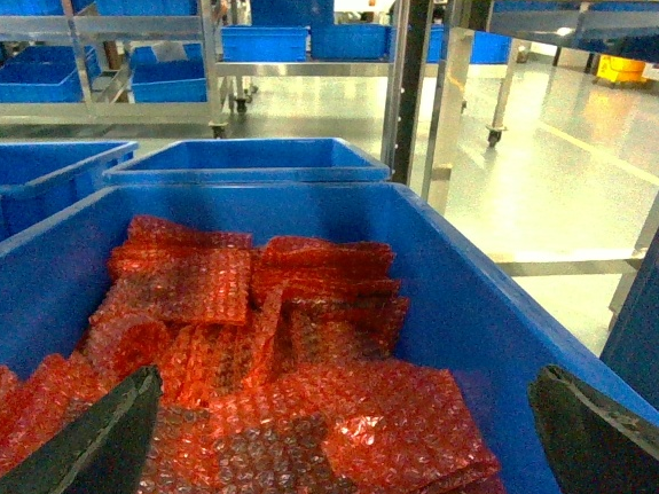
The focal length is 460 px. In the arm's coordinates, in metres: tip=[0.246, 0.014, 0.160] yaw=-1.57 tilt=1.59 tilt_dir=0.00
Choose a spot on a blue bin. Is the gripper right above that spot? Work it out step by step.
Blue bin: at (476, 302)
Spot straight below the gripper: below the image
Offset right in the image ≈ 0.098 m
Offset up in the image ≈ 0.166 m
Image right, in the arm's axes = (cos(yaw), sin(yaw)) = (cos(-1.57), sin(-1.57)) = (0.001, -1.000)
Image up, in the arm's axes = (-sin(yaw), cos(yaw)) = (1.000, 0.001)
Move = offset right · image right + offset up · image up = 0.098 · (0.001, -1.000) + 0.166 · (1.000, 0.001) = (0.166, -0.098) m
Goal = tip + move = (0.246, 0.014) + (0.166, -0.098) = (0.412, -0.084) m
Length of the move = √(0.166² + (-0.098)²) = 0.193 m
Lined up (within 0.02 m)? 0.193 ≥ 0.02, so no
